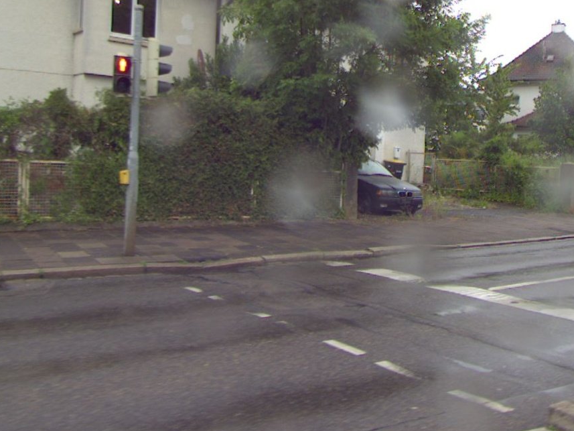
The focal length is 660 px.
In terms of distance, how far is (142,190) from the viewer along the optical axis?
12.8m

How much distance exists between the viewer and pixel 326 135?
48.2 feet

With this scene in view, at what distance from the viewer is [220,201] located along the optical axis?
13675 mm

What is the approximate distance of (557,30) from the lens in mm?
45701

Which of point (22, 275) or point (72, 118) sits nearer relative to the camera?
point (22, 275)

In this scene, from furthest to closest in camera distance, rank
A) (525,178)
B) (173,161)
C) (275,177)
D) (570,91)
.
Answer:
(570,91), (525,178), (275,177), (173,161)

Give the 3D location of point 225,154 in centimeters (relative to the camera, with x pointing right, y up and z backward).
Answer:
(-128, 122, -1358)

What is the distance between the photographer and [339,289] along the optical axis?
602 inches

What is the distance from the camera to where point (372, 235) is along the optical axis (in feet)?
40.6

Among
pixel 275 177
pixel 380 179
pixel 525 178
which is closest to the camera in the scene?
pixel 275 177

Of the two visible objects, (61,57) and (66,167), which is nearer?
(66,167)

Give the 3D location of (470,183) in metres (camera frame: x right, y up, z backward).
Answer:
(6.36, 1.07, -22.81)

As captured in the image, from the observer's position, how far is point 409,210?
16.6m

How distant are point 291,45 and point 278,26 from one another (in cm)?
107

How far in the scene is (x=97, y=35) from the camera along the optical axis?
1733cm

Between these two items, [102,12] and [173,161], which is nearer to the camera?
[173,161]

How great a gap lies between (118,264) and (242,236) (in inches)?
115

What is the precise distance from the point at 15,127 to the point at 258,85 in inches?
251

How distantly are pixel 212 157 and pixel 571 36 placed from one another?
129ft

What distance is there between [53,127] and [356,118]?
278 inches

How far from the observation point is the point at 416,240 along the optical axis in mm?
12375

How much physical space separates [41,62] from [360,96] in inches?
351

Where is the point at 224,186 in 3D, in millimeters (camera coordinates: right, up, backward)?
(-1310, 583, -13695)
